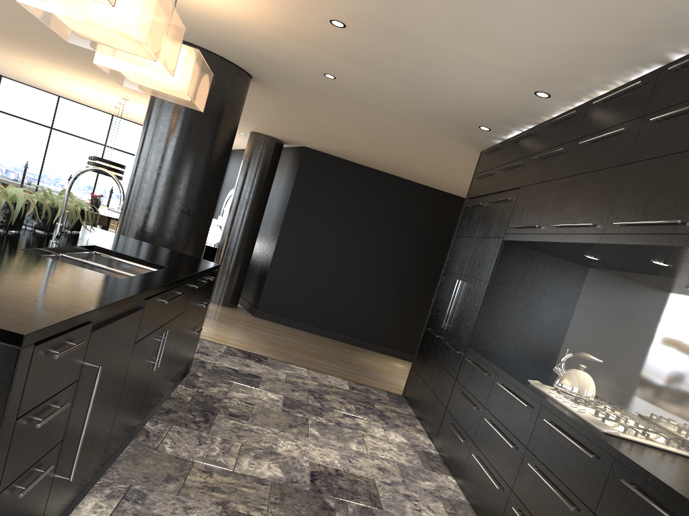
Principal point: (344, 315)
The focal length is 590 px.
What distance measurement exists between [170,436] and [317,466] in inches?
33.1

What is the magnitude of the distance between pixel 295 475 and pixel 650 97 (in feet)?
8.51

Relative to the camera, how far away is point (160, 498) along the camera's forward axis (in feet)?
8.30

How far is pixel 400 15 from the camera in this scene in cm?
319

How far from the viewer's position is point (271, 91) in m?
6.00

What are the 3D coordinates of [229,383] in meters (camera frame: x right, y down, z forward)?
(-0.87, 0.53, 4.50)

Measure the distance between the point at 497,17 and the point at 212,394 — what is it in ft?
9.44

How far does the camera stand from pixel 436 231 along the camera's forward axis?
9.32 m

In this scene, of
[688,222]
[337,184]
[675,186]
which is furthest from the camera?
[337,184]

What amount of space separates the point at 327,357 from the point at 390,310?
1.94m

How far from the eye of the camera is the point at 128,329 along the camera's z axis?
7.44ft

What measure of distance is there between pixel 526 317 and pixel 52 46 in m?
6.51

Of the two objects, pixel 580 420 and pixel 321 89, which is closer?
pixel 580 420

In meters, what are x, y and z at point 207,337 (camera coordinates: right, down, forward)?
(-1.58, 0.26, 6.86)

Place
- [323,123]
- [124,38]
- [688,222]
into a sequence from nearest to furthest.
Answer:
[688,222], [124,38], [323,123]

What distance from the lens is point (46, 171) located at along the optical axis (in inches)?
509

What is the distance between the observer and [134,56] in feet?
9.95

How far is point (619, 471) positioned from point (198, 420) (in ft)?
7.63

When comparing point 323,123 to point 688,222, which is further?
point 323,123

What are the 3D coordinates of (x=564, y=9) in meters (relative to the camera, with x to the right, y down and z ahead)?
(0.96, -1.33, 2.59)

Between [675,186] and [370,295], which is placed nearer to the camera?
[675,186]

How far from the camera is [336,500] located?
3.04m

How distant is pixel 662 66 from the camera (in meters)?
2.80
